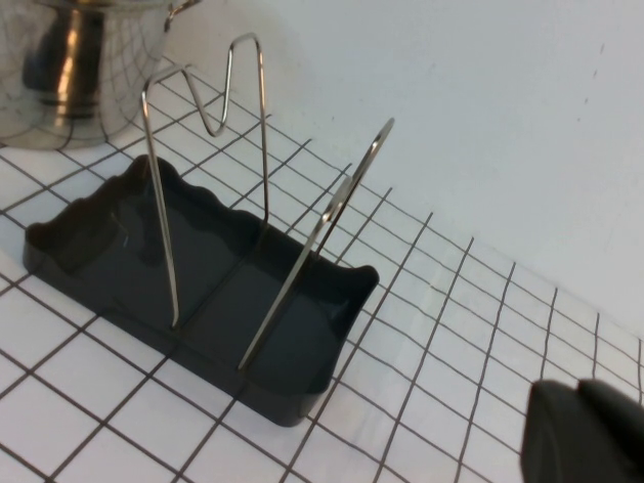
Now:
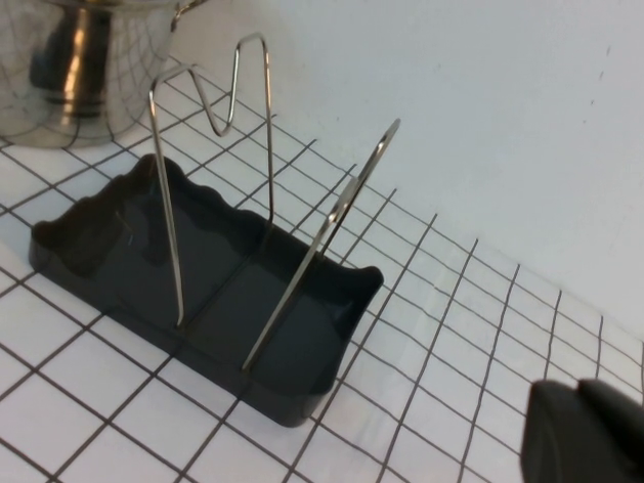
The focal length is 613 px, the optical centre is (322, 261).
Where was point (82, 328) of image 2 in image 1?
[77, 330]
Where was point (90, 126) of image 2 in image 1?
[84, 127]
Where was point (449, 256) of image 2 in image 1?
[445, 254]
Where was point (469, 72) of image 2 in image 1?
[463, 70]
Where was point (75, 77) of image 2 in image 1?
[68, 78]
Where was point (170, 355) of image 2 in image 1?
[166, 356]
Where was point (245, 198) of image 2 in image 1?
[240, 198]
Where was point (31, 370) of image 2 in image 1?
[26, 372]
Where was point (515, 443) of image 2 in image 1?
[514, 442]
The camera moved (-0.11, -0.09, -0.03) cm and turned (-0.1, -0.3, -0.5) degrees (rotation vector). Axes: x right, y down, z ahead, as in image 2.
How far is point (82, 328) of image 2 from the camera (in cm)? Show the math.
Match in image 1: (77, 330)
Lens distortion: small
Without the rotation = (77, 330) rotated by (0.1, 0.3, 0.5) degrees = (80, 327)
Disparity in x = 80 - 82 = -2 px, too small to triangulate
Estimated depth ≈ 36.2 cm
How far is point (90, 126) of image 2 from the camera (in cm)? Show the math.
Match in image 1: (84, 127)
Lens distortion: small
Without the rotation = (84, 127) rotated by (0.1, 0.3, 0.5) degrees = (89, 124)
Disparity in y = 124 - 126 = -2 px, too small to triangulate
Estimated depth ≈ 46.3 cm
